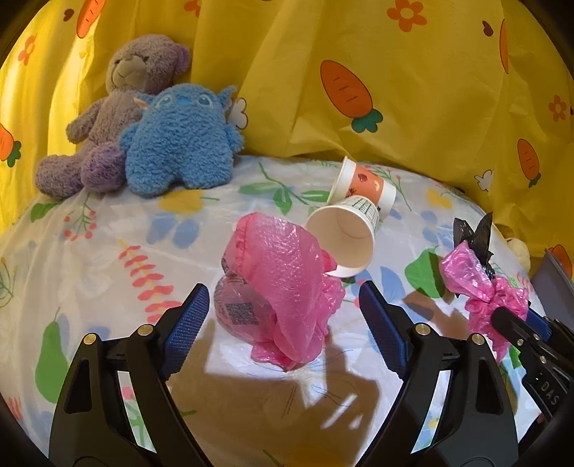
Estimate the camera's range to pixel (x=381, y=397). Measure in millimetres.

About 113 millimetres.

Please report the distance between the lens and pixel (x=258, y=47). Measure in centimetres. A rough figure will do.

About 28 centimetres.

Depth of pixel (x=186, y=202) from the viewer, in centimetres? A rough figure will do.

About 27 centimetres.

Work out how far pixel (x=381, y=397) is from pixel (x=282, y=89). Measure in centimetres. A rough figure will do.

About 37 centimetres.

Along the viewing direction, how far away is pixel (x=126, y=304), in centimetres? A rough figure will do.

About 15 centimetres.

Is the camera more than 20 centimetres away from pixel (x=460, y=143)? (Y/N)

Y.

